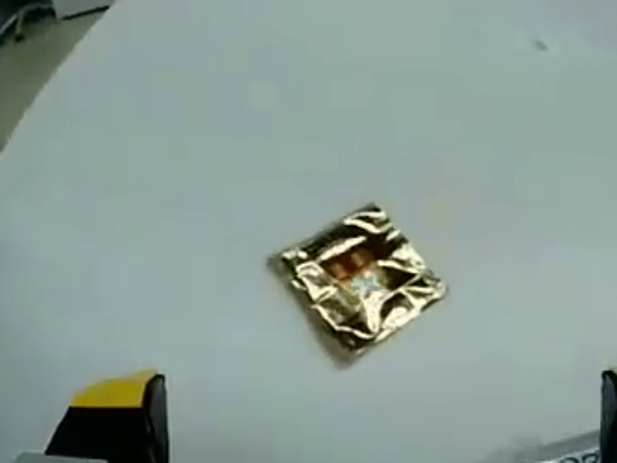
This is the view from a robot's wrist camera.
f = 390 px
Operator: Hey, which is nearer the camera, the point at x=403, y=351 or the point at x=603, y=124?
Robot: point at x=403, y=351
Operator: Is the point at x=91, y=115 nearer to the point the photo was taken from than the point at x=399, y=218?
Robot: nope
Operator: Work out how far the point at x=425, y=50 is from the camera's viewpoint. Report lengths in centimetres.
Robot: 28.4
